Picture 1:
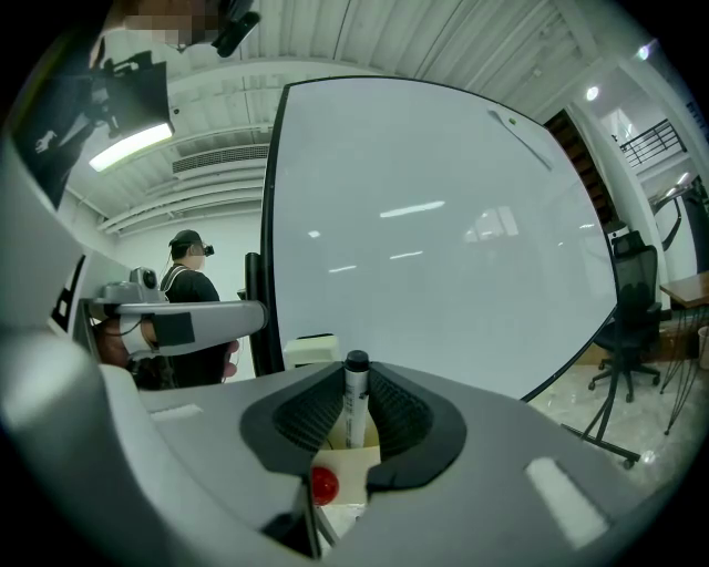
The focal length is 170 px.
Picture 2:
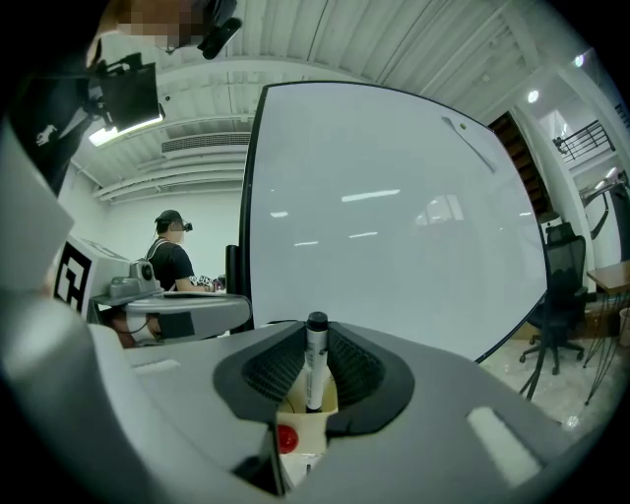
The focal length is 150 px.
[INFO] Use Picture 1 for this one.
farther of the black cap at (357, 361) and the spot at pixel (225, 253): spot at pixel (225, 253)
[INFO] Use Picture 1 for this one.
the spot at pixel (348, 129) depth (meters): 0.260
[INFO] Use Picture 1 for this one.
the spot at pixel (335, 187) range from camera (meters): 0.238
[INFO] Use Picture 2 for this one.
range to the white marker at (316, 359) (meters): 0.103
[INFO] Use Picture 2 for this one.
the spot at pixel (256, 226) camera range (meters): 0.238
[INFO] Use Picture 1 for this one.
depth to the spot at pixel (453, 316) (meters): 0.219
